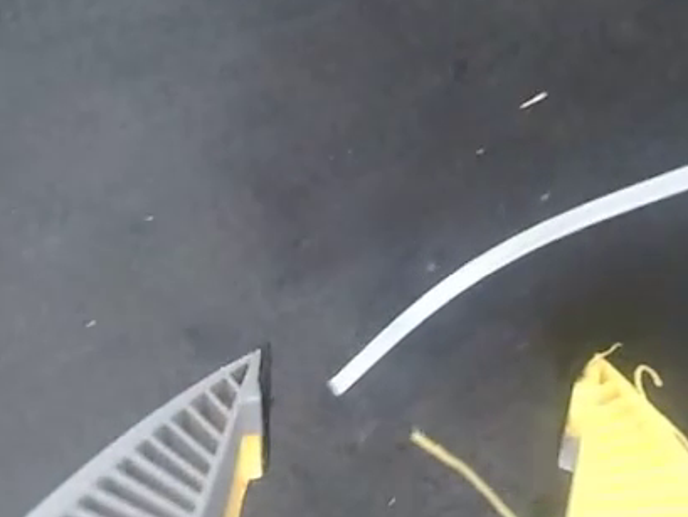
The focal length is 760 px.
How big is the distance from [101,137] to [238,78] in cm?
3.1

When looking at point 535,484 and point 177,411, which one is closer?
point 177,411

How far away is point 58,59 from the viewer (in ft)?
0.478

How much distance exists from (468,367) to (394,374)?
0.014 m

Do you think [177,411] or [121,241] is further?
[121,241]

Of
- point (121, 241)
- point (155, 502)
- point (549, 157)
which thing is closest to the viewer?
point (155, 502)

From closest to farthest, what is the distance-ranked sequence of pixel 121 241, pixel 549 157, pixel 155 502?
pixel 155 502 < pixel 549 157 < pixel 121 241

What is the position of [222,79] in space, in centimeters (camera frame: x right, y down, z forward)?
(-2.1, -3.2, 13.6)

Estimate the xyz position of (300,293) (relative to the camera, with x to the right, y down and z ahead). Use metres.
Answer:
(-0.008, 0.007, 0.140)

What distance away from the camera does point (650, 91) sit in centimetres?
11.5

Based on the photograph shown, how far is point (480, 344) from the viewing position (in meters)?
0.132

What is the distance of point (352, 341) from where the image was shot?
0.139 m

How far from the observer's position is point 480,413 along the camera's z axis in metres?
0.135

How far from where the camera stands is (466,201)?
0.416 ft

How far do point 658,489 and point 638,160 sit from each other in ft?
0.162

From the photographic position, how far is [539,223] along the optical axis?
0.124 m

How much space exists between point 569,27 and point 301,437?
0.087 meters

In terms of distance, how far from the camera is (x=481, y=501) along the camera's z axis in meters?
0.138

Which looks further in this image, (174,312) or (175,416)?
(174,312)

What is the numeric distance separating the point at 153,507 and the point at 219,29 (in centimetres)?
8.1

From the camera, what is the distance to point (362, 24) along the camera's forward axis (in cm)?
12.6

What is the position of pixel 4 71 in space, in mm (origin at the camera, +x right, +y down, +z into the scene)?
(-66, -36, 150)

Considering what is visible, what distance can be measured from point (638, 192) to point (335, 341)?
0.058 meters
